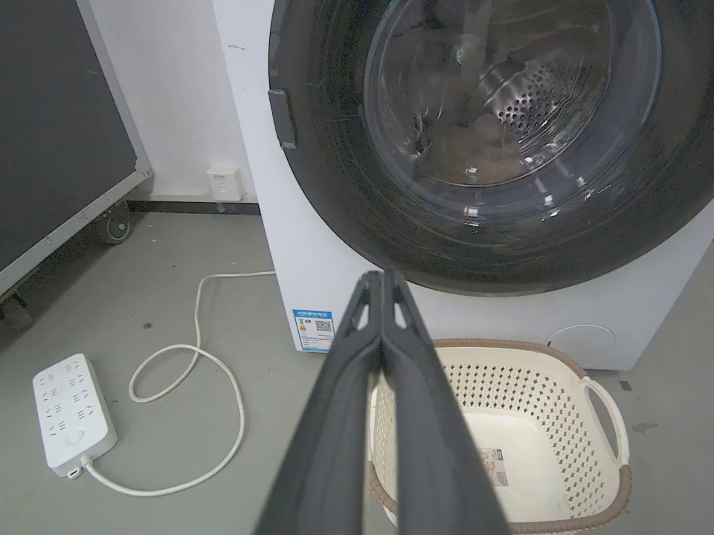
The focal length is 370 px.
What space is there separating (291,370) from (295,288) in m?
0.198

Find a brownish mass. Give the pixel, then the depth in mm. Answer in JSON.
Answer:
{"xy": [467, 149], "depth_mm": 456}

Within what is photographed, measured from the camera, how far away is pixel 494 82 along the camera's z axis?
1.318 feet

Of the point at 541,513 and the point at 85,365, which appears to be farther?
the point at 85,365

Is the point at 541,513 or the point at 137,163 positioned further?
the point at 137,163

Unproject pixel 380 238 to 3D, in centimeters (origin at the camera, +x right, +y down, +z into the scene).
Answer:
(3.2, -3.8, 47.9)

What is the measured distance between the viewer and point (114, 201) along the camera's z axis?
1.053 metres

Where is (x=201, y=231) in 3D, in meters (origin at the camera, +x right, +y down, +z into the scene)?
(-0.480, -0.112, 1.170)

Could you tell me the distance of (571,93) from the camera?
0.387m

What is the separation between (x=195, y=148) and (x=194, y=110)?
4.74 inches

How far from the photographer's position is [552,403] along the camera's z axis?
534 millimetres

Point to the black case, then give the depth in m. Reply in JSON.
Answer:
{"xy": [10, 134], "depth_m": 0.753}

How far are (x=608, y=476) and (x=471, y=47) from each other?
51.4 centimetres

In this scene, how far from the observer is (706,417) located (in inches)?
21.80

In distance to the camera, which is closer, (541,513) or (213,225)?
(541,513)

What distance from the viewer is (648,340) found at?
21.82 inches

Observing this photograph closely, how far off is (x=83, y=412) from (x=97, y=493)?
0.473 feet

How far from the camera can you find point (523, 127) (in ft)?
1.394

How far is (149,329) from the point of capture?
84.8 cm
